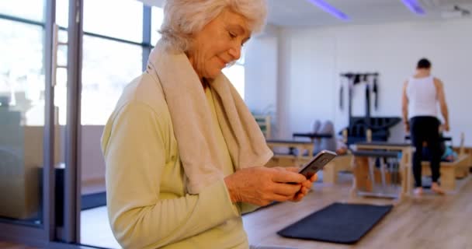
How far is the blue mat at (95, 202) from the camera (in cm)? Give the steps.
Edges: (80, 202), (106, 199)
Real span ≈ 24.9 cm
Span in pixels = √((106 − 80)² + (202 − 199)²) = 26 px
Focal length ≈ 510 px
Depth = focal length × real span ÷ span in pixels = 510 × 24.9 ÷ 26 = 488.4 cm
